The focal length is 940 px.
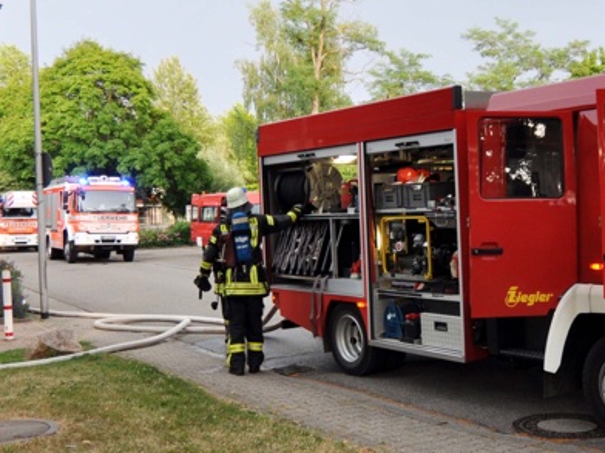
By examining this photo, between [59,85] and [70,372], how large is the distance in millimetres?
38527

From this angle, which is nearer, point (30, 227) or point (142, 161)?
point (30, 227)

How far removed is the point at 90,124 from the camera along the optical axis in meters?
44.4

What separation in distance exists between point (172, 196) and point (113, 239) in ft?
57.8

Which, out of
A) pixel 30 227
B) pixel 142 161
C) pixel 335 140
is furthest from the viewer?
pixel 142 161

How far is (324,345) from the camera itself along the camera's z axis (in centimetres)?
920

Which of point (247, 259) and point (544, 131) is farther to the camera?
point (247, 259)

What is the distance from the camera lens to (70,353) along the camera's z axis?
9627 mm

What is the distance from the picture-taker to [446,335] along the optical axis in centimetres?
747

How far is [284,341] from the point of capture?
1118 centimetres

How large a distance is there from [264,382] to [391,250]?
66.4 inches

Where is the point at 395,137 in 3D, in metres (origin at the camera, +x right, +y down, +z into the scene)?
(0.77, -0.74, 7.86)

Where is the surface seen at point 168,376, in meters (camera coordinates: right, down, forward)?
(-1.20, 1.35, 8.45)

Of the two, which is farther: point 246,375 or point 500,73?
point 500,73

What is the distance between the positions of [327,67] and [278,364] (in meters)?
41.2

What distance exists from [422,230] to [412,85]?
40.2m

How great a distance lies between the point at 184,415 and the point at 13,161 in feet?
138

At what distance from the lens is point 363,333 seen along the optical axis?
8.53m

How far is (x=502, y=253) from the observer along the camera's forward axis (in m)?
6.80

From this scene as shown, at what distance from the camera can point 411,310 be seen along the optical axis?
8.01 m

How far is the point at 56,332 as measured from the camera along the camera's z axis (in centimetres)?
983

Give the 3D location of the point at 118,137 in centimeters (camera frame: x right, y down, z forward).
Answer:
(-874, -420, 4459)

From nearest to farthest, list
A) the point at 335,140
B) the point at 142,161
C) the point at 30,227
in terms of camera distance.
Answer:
the point at 335,140 < the point at 30,227 < the point at 142,161
